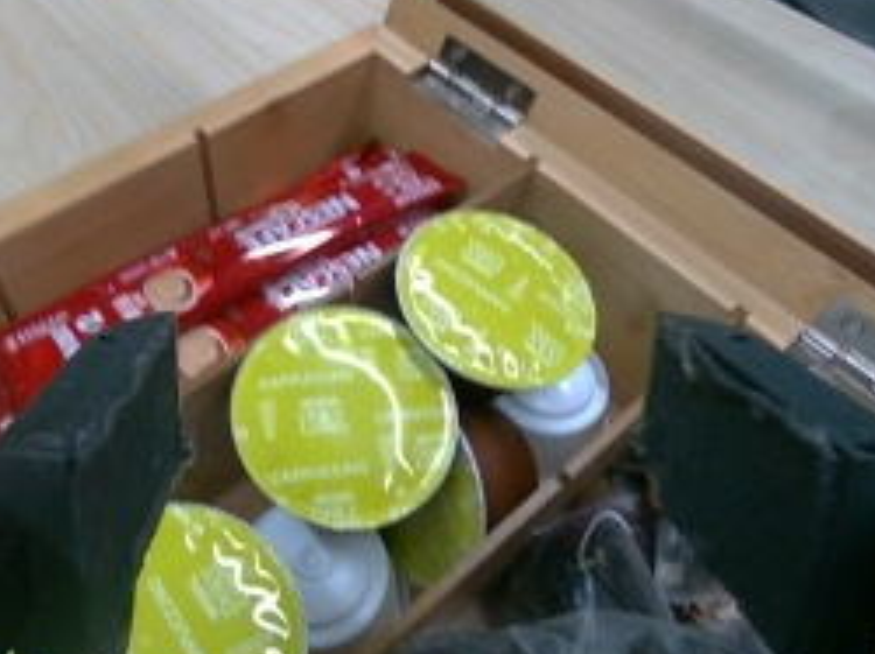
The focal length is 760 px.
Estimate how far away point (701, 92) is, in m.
0.361
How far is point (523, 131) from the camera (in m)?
0.228
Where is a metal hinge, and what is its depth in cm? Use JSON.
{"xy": [463, 78], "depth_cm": 24.3}
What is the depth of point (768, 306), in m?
0.193
